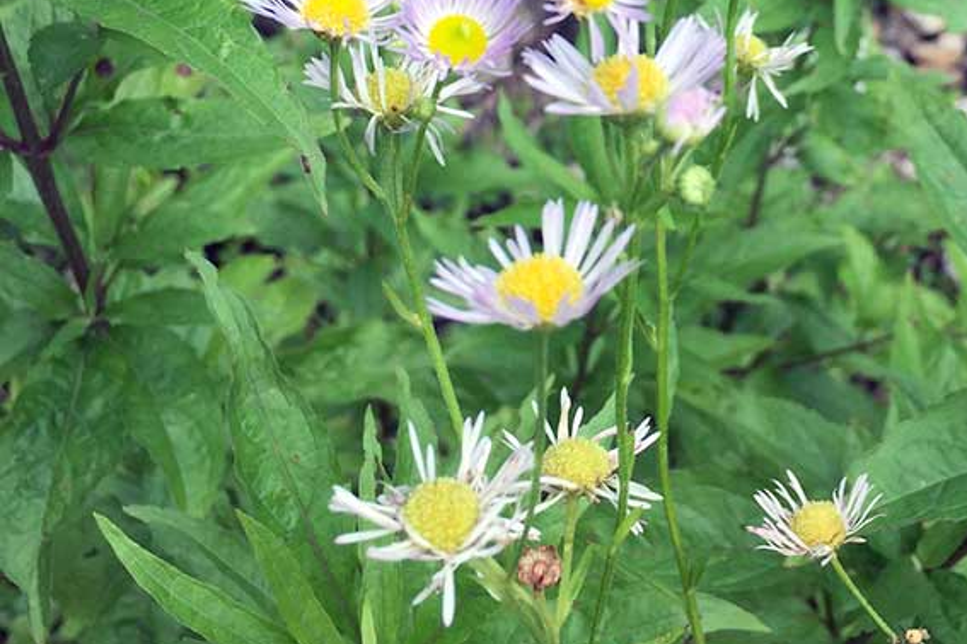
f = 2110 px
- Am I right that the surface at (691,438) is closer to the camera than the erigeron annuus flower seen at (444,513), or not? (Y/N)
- N.
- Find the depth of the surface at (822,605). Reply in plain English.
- 0.307 m or so.
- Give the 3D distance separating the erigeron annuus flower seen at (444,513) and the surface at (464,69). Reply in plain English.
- About 0.045 m.
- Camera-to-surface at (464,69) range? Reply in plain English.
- Roughly 0.217 m.
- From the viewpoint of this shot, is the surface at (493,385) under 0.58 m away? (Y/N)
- Y.
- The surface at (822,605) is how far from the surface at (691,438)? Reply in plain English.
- It comes to 0.035 m.
